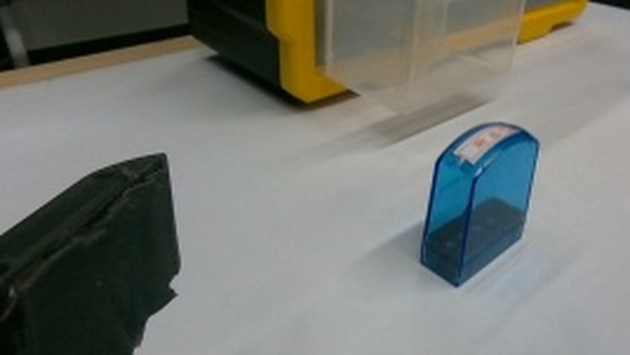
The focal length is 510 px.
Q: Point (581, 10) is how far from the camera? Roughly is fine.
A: 52 centimeters.
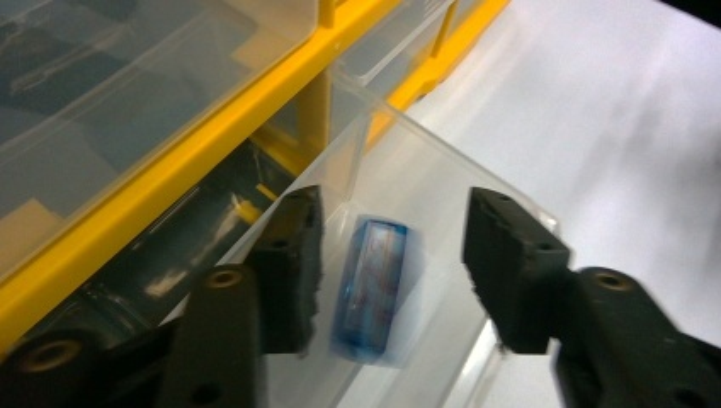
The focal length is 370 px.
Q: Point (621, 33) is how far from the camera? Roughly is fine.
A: 33 centimeters.
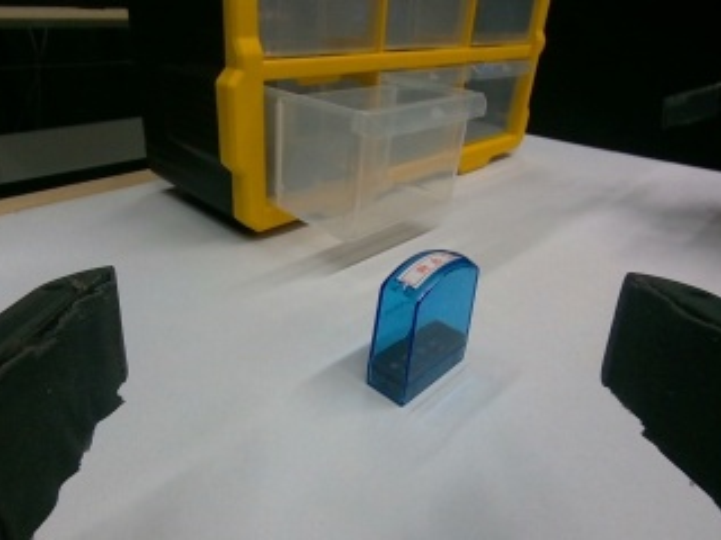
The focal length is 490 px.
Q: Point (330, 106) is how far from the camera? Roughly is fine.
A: 27 centimeters.
